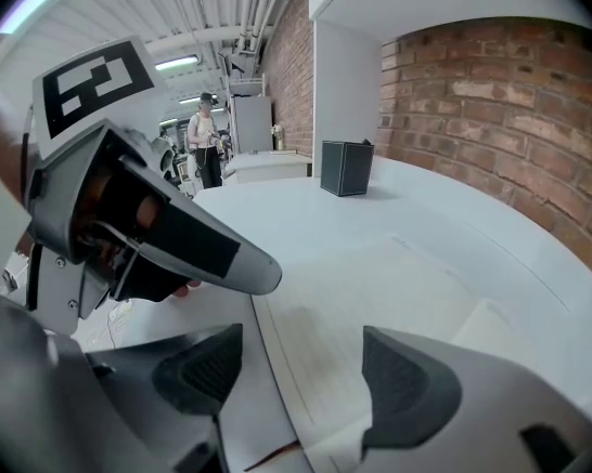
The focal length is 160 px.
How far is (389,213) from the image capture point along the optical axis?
0.29 m

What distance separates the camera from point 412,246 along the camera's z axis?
0.20 m

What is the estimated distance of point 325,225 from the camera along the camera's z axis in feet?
0.83

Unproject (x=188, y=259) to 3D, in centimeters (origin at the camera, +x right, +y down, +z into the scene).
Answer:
(-4.9, 1.0, 6.6)

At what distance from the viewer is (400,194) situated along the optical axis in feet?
1.34

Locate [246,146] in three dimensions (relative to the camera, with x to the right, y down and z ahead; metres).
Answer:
(-0.738, -1.359, 2.277)

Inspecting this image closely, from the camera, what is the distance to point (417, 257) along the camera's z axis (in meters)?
0.18

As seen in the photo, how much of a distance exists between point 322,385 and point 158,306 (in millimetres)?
165

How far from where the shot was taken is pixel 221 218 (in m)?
0.29

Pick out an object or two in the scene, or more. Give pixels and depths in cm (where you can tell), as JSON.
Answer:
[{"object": "red ribbon bookmark", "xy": [272, 456]}, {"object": "person", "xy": [207, 139]}, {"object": "notebook", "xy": [383, 296], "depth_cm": 13.5}]

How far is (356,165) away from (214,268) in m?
0.36

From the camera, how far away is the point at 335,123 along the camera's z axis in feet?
1.51

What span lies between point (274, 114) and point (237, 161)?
1.55m

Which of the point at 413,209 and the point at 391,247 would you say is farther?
the point at 413,209

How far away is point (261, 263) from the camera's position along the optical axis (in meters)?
0.09

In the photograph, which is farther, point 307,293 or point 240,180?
point 240,180

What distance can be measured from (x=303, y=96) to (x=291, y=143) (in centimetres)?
56.1

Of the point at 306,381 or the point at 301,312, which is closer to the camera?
the point at 306,381
